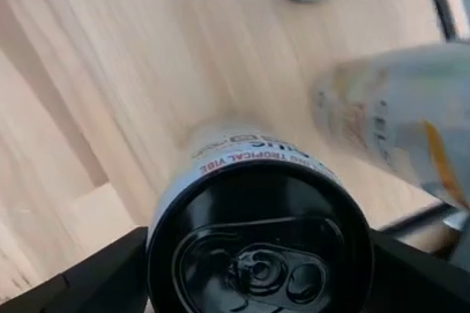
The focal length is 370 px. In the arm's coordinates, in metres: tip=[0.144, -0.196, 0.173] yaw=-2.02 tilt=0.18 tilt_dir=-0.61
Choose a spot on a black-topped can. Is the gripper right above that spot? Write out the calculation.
Black-topped can: pixel (259, 260)
Where the gripper would land: (257, 238)
Gap right in the picture ≈ -0.001 m
Gap up in the picture ≈ 0.000 m
Picture right, in the arm's axes = (cos(yaw), sin(yaw)) = (cos(-2.02), sin(-2.02)) = (-0.434, -0.901)
Picture up, in the arm's axes = (-sin(yaw), cos(yaw)) = (0.901, -0.434)
Move = gap right * picture right + gap up * picture up = -0.001 * (-0.434, -0.901) + 0.000 * (0.901, -0.434) = (0.000, 0.001) m
Target = tip + move = (0.144, -0.196) + (0.000, 0.001) = (0.144, -0.195) m
Distance to move = sqrt(0.000^2 + 0.001^2) = 0.001 m
Lined up (within 0.02 m)? 0.001 < 0.02, so yes
